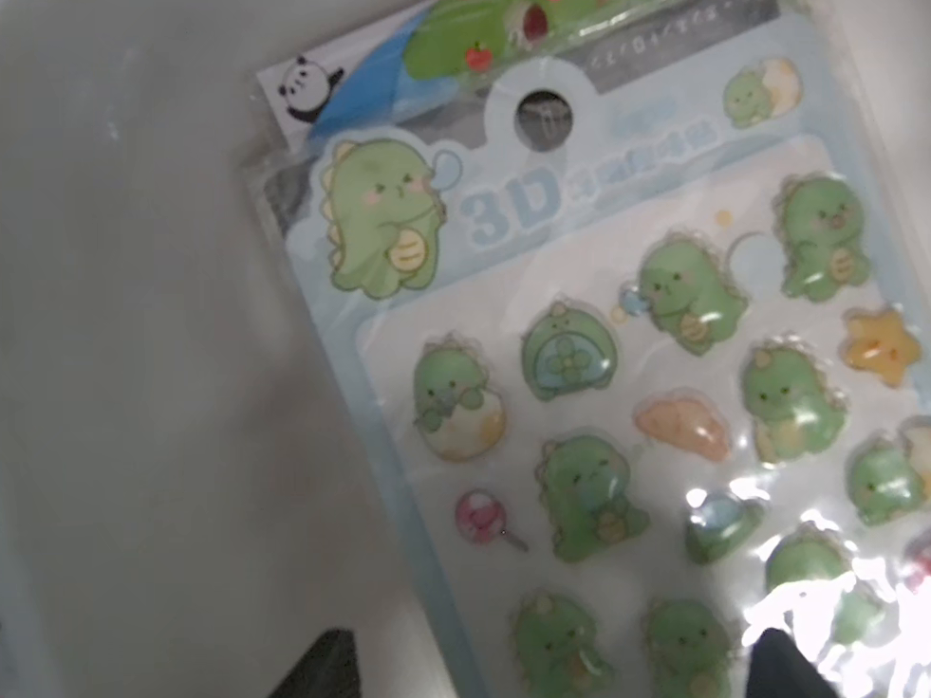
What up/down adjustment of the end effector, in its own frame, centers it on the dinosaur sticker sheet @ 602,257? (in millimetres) Looking through the wrist camera, the vertical separation between the gripper's forward line and the dinosaur sticker sheet @ 602,257 is 49 mm up.
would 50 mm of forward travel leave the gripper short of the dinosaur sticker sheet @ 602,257 no
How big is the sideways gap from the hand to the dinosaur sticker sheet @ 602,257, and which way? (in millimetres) The lateral move that lines the hand up with the dinosaur sticker sheet @ 602,257 is 8 mm to the right.
